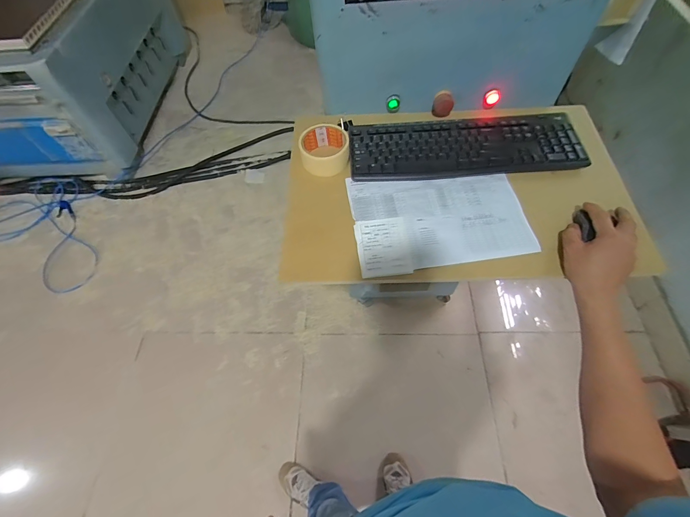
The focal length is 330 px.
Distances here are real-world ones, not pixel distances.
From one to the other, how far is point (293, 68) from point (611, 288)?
258.0cm

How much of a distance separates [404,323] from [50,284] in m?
1.888

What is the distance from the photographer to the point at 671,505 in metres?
0.328

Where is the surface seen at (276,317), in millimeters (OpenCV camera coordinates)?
(-337, 288, 1637)

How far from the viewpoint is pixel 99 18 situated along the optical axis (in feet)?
5.946

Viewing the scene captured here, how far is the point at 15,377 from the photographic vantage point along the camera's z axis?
1532 millimetres

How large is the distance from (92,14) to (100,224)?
111.4cm

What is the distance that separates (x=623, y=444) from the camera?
0.391 metres

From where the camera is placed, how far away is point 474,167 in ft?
1.976

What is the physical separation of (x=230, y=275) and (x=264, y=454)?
33.69 inches

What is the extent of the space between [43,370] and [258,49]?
239.0 cm

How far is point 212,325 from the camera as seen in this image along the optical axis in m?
1.627

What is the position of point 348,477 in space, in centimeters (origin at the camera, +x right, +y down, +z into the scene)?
(1.4, 84.5, 128.5)

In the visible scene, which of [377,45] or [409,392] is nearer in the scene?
[377,45]

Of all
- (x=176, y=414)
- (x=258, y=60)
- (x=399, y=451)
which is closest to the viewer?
(x=399, y=451)

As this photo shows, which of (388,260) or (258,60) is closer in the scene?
(388,260)

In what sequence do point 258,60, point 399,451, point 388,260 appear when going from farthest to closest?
point 258,60 > point 399,451 > point 388,260

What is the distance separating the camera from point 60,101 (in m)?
1.667

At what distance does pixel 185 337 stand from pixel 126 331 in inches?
11.83

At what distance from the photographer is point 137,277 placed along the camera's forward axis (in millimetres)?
1759

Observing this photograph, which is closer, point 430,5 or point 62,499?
point 430,5

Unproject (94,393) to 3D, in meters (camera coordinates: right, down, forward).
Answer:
(-1.120, 0.603, 1.492)

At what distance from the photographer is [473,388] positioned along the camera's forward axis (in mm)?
1384
